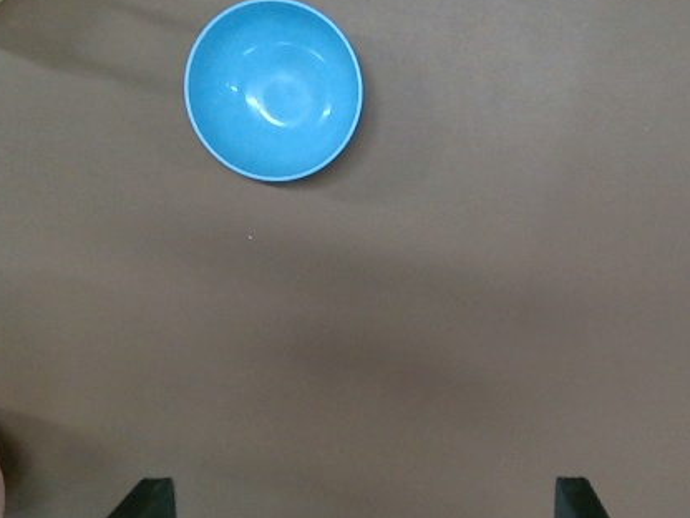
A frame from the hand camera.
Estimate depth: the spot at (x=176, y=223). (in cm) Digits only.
56.8
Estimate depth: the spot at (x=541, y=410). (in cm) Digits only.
55.9
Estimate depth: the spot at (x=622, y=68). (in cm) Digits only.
49.8
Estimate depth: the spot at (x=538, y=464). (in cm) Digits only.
56.8
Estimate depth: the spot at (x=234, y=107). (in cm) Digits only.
51.9
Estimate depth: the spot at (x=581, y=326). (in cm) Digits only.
54.1
